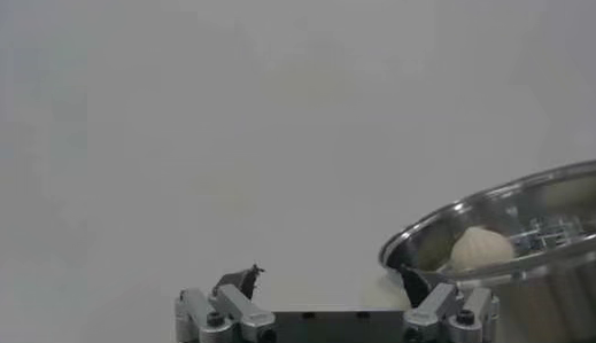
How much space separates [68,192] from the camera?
654mm

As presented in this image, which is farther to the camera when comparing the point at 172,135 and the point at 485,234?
the point at 172,135

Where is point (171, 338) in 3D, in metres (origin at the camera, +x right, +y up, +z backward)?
(-0.230, -0.306, -0.680)

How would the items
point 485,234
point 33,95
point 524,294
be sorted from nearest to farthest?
1. point 524,294
2. point 485,234
3. point 33,95

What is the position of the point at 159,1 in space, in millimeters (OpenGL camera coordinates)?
(-240, 293, -669)

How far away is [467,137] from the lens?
2.321ft

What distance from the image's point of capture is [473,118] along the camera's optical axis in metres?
0.708

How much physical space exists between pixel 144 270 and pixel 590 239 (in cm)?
64.9

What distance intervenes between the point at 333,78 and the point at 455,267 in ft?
1.310

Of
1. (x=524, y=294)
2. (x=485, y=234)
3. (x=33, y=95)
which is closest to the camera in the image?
(x=524, y=294)

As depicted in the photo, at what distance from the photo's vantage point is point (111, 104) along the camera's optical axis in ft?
2.170

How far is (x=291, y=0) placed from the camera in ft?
2.273

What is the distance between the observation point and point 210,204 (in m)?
0.682

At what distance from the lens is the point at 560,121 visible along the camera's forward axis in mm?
711

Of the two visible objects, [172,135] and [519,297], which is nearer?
[519,297]

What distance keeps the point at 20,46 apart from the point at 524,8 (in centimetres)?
89.6

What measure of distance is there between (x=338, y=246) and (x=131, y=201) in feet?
1.242

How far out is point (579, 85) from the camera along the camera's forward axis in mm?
714

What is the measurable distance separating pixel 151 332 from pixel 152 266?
0.395 feet

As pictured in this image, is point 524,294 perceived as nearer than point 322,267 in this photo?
Yes

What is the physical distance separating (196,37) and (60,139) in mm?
291

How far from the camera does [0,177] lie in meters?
0.639

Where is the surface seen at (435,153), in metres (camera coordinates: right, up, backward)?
(0.260, 0.034, -0.706)
